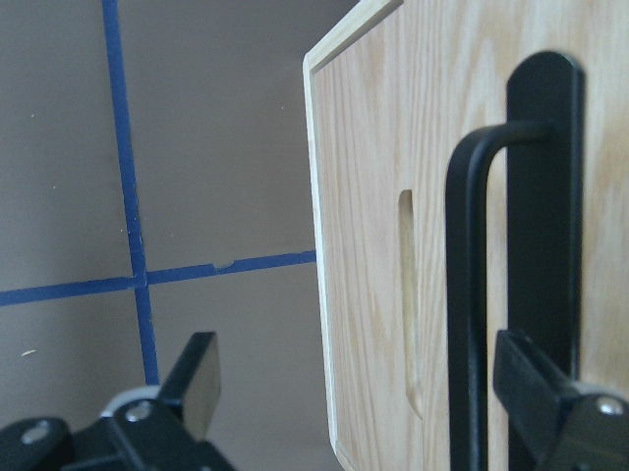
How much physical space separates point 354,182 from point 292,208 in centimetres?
9.2

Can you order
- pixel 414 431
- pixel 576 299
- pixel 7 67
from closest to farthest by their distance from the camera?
pixel 576 299 < pixel 414 431 < pixel 7 67

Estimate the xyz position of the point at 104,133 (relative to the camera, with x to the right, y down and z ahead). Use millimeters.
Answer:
(-155, -71, 327)

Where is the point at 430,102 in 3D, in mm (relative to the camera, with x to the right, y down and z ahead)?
(49, -59, 206)

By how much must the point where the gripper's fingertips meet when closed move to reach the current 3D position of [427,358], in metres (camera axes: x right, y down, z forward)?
(0.041, 0.024, 0.072)

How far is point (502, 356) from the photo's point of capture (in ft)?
0.450

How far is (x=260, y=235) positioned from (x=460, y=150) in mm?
247

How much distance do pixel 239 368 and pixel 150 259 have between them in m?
0.113

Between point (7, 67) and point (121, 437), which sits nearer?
point (121, 437)

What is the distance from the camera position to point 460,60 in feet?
0.602

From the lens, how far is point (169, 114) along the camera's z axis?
1.113 feet

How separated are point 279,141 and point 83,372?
0.228 meters

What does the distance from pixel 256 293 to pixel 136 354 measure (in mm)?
100

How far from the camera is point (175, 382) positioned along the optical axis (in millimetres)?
114

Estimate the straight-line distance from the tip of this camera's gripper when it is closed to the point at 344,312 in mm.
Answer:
184

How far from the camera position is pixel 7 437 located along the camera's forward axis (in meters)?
0.092

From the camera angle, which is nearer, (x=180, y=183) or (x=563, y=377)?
(x=563, y=377)

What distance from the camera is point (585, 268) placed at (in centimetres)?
14.3

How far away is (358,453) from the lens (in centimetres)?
34.7

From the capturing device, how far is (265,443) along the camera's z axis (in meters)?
0.388

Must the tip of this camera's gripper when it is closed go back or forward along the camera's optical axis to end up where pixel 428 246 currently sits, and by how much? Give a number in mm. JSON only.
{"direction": "forward", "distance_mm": 60}

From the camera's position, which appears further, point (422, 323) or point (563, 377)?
point (422, 323)

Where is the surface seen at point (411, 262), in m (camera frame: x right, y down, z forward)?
(0.048, 0.015, 0.248)

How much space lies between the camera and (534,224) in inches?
6.13

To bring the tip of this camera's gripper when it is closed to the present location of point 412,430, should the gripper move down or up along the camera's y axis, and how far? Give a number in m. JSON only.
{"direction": "down", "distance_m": 0.072}

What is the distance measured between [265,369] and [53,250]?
18.4 centimetres

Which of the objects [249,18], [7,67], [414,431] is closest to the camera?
[414,431]
